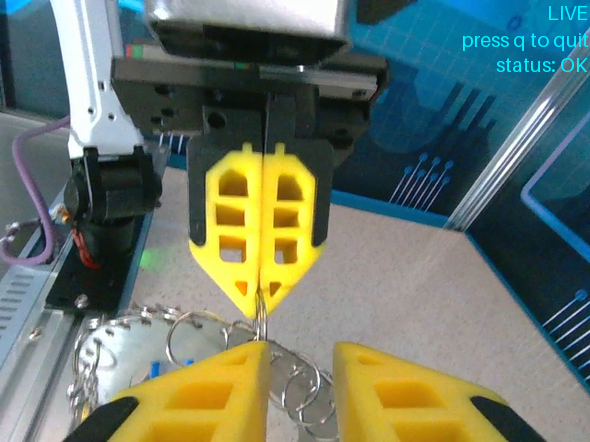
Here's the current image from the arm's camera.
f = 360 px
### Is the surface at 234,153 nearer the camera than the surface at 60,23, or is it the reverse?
The surface at 234,153.

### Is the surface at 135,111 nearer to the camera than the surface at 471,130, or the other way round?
The surface at 135,111.

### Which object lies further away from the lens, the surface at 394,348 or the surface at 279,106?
The surface at 394,348.

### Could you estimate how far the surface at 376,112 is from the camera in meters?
0.743 m.

